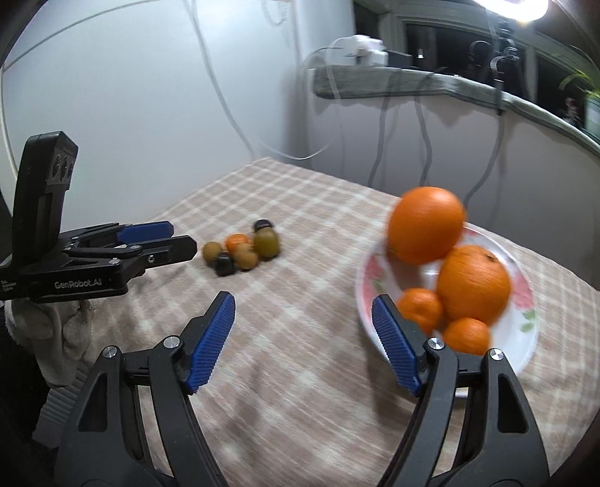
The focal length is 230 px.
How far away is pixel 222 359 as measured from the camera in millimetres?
161

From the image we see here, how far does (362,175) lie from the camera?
1.816 feet

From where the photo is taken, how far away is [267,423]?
120 millimetres

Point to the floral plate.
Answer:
(525,321)

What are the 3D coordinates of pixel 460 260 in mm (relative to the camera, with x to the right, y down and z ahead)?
(119, 18, 143)

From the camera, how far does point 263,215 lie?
31.4cm

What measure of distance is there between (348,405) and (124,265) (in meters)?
0.171

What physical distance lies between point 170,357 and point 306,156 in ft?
2.067

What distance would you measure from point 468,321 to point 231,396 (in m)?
0.175

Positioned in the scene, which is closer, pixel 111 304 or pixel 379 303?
pixel 379 303

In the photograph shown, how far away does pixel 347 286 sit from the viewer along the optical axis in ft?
0.693

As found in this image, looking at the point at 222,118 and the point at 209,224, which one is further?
the point at 222,118

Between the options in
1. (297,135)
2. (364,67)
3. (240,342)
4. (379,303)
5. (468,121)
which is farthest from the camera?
(297,135)

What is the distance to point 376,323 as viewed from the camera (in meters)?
0.104

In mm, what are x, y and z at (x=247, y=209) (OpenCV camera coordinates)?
(-80, -39, 330)

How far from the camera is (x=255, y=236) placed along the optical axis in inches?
9.75

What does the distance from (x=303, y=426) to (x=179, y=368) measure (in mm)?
110

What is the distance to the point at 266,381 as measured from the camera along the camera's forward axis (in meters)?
0.146
